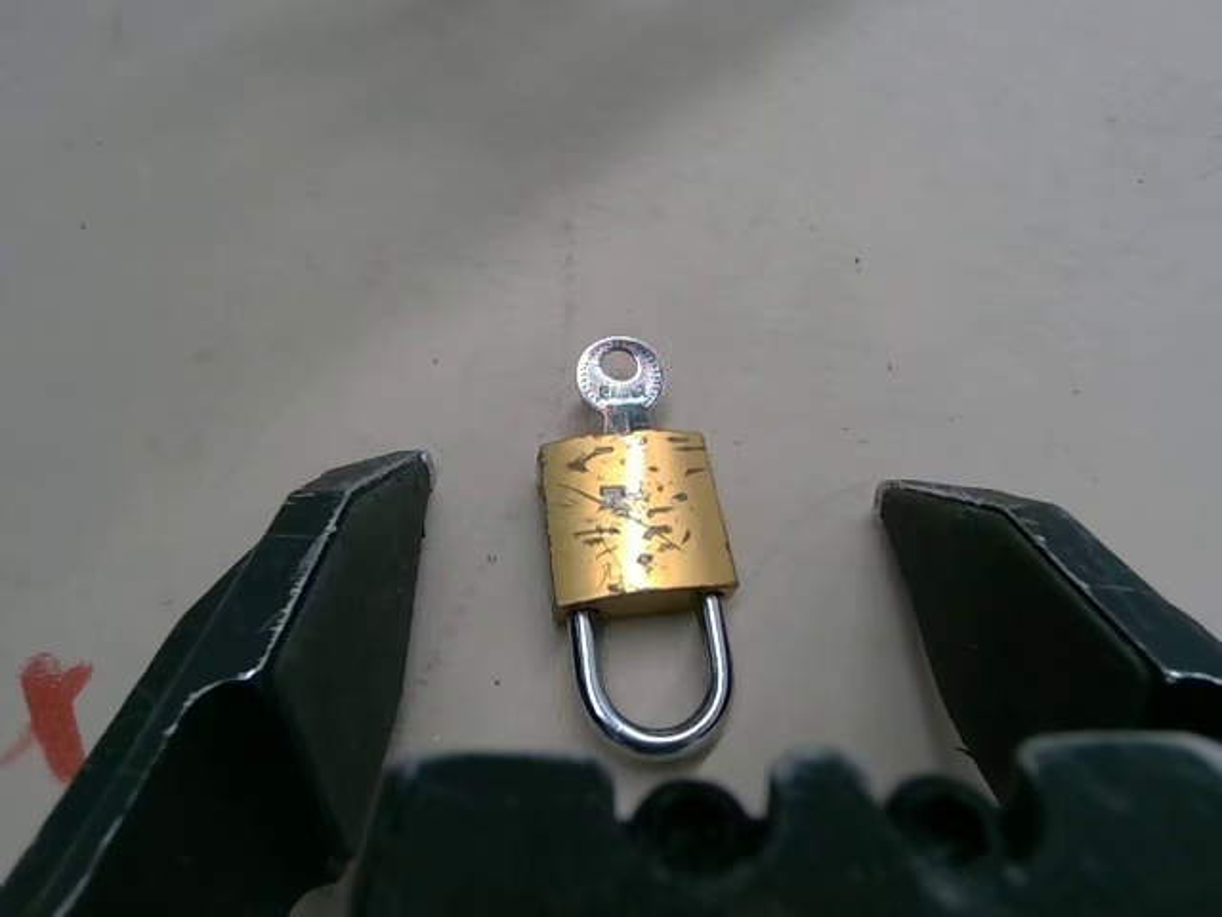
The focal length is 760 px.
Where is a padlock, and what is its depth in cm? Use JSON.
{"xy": [638, 543], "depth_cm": 9.4}
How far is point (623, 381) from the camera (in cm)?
11.2
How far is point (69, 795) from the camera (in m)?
0.052
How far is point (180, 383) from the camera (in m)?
0.112
